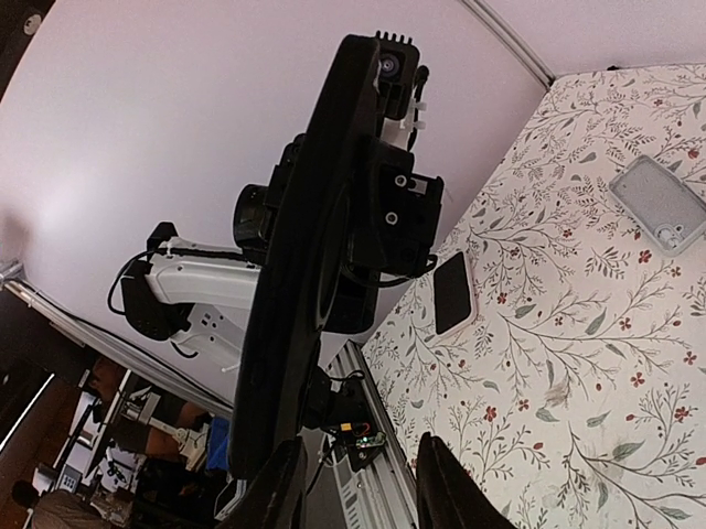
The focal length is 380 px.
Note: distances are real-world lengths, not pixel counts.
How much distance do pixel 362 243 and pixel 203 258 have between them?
0.251m

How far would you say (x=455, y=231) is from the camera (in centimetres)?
68.4

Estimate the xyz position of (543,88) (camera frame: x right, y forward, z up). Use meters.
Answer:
(0.424, 0.714, 0.393)

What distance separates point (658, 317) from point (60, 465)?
4.118m

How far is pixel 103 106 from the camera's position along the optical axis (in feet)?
1.811

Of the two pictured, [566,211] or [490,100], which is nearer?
[566,211]

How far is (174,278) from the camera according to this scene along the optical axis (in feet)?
1.185

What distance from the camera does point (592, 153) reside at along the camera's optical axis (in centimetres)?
46.1

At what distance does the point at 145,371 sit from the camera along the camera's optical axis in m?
0.705

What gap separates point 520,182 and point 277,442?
60.8 cm

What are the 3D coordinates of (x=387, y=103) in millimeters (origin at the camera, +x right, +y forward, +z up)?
(20, 213, 97)

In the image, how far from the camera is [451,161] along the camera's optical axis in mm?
728

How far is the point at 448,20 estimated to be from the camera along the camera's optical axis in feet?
2.078

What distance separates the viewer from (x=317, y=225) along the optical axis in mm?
98

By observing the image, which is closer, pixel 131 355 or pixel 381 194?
pixel 381 194

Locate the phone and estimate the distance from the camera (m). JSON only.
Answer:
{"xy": [452, 293], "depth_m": 0.569}

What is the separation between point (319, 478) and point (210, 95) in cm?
71.1

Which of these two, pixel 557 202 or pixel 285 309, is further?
pixel 557 202
